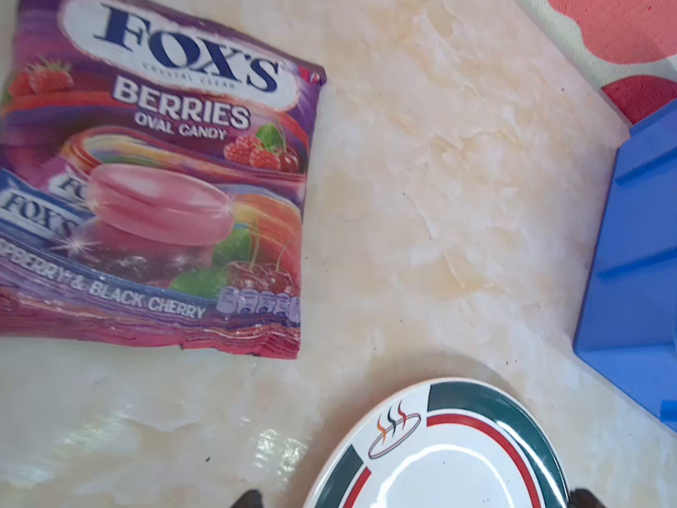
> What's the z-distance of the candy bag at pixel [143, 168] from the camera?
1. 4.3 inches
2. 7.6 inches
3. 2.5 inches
2.
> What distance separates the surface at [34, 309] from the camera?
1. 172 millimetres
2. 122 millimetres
1.
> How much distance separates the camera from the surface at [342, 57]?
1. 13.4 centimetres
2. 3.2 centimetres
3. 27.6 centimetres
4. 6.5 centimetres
3.
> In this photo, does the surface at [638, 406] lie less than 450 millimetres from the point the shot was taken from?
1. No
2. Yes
2.
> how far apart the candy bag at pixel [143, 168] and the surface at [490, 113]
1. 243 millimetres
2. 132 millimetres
1.
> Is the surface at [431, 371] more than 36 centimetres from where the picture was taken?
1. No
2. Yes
1.
